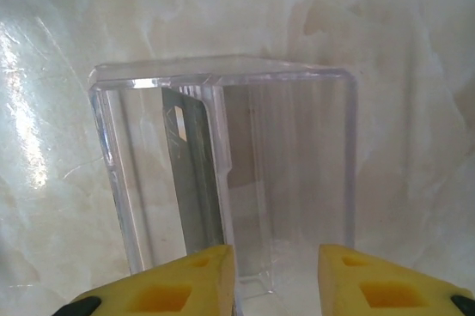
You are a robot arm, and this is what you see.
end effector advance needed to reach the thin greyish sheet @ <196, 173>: 2 in.
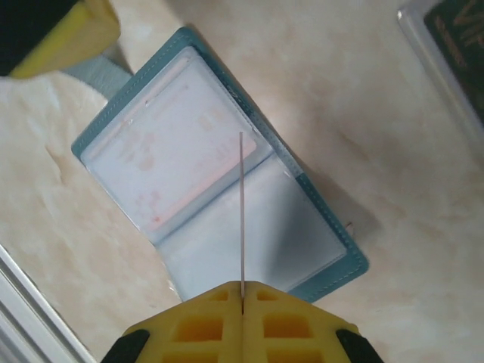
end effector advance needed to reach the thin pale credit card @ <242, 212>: 3 in.
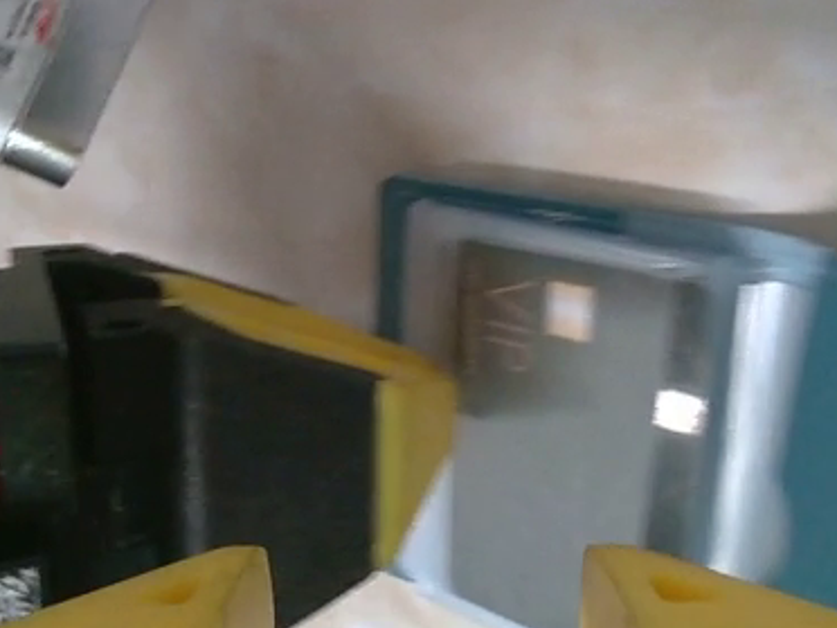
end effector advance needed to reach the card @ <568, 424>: 3 in.
